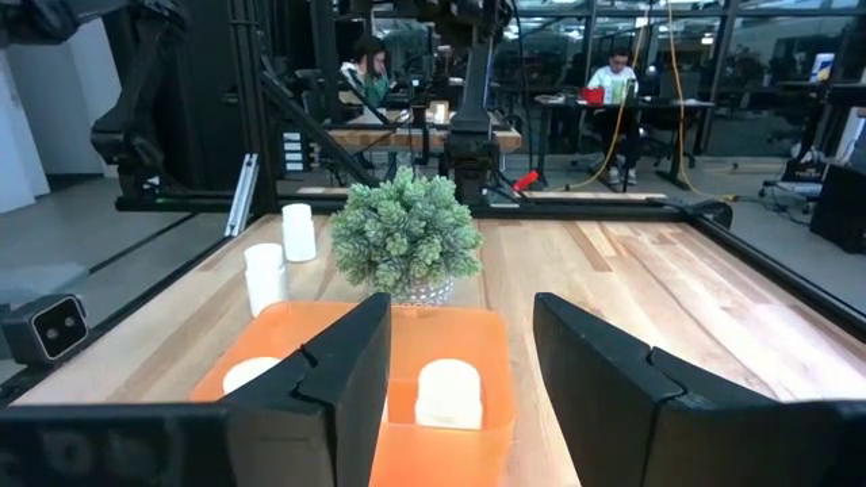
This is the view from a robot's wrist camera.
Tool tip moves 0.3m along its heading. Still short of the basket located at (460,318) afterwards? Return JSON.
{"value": false}
